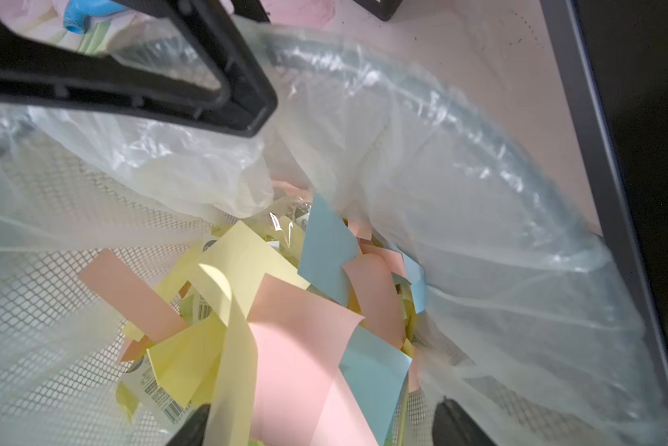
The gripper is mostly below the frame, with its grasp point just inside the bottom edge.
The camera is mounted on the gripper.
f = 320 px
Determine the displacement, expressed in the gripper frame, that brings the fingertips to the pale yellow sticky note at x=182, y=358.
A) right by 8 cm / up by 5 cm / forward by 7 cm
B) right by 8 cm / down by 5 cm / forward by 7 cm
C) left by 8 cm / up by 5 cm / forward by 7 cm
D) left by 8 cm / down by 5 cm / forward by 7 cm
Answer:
D
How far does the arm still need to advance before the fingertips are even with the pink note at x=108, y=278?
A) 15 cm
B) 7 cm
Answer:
B
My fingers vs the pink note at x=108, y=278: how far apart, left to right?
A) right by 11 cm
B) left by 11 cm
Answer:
B
